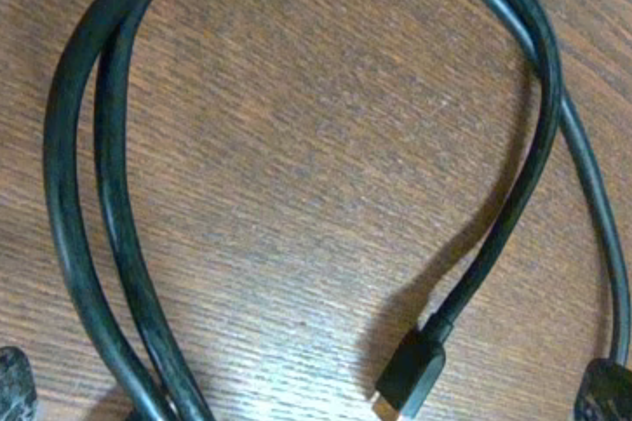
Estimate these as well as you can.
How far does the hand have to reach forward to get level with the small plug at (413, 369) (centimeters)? 5.4 cm
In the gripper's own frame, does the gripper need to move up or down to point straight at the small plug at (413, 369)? down
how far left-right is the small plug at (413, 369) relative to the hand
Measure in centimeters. right by 2.9 cm
